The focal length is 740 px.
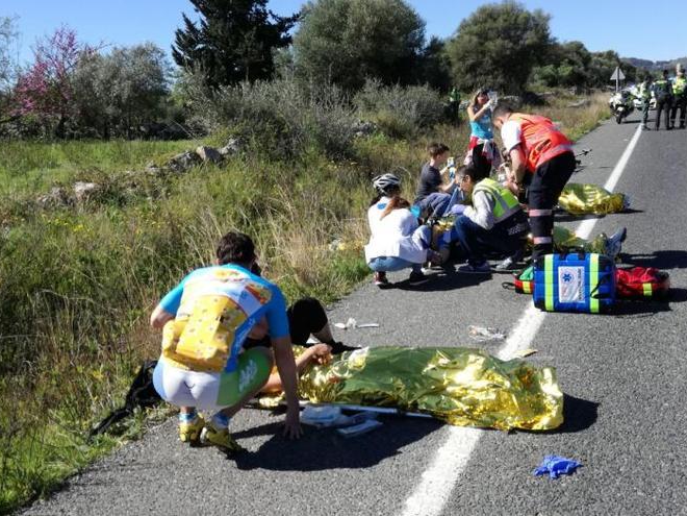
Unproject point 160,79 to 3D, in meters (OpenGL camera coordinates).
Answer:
(-6.53, 6.37, -26.71)

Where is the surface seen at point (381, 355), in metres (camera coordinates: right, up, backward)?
(0.23, -0.59, -4.44)

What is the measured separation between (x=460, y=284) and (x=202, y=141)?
957cm

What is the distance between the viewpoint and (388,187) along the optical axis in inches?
291

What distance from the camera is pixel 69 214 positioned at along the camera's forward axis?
1005 centimetres

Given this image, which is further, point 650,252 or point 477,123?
point 477,123

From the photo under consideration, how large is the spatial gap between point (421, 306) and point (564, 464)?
3.11 m

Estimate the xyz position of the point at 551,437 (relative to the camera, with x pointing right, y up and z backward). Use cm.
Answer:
(105, -90, -370)

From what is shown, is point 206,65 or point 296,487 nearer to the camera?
point 296,487

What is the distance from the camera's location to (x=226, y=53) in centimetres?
3480

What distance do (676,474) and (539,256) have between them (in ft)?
12.1

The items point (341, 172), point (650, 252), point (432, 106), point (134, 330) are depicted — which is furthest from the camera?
point (432, 106)

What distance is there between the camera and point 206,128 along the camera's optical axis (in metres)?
15.9

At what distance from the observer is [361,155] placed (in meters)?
16.2

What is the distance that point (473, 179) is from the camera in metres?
8.76

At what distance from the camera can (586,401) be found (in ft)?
13.4

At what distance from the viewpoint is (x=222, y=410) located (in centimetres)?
393

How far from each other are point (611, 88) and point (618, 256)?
57423mm

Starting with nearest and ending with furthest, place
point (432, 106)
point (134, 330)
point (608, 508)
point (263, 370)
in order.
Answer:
point (608, 508)
point (263, 370)
point (134, 330)
point (432, 106)

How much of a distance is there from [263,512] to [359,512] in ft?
1.40

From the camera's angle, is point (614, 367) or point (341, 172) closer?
point (614, 367)

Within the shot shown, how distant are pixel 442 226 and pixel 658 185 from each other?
587 cm

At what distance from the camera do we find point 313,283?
7.41 metres
